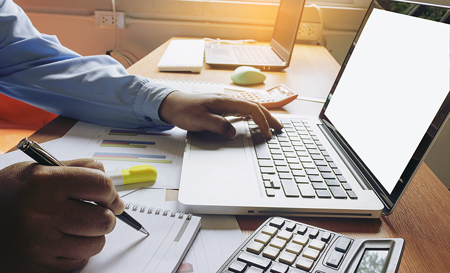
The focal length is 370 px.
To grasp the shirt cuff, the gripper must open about 2.9 inches.
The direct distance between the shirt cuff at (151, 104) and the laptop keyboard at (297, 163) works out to 9.8 inches.
